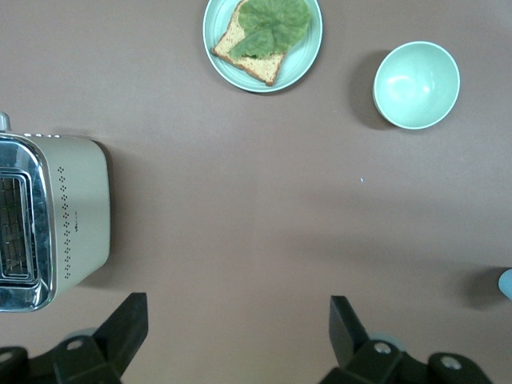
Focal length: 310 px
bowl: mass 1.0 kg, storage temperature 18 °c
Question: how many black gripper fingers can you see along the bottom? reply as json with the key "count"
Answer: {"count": 2}

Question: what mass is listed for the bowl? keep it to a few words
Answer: 1.0 kg

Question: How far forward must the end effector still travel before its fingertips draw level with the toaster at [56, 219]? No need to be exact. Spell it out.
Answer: twenty-six centimetres

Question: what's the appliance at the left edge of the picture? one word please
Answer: toaster

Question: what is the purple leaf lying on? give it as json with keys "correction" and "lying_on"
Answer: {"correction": "the leaf is green, not purple", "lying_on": "a slice of bread"}

